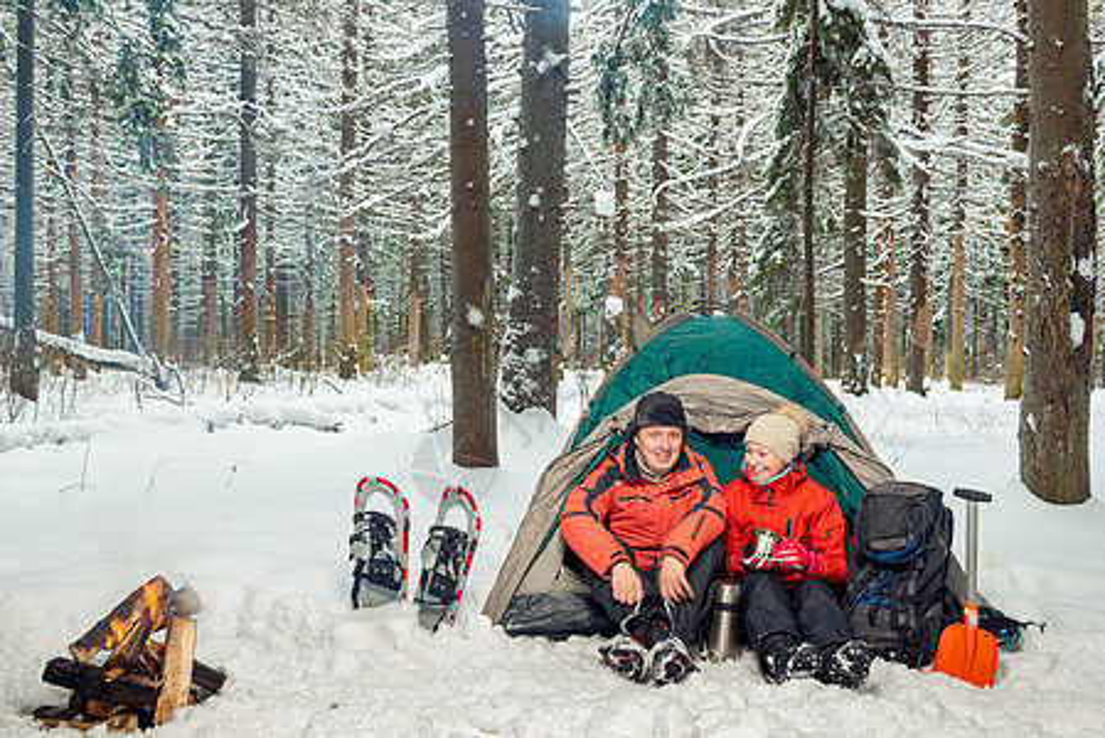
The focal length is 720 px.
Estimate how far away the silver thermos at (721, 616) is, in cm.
302.9
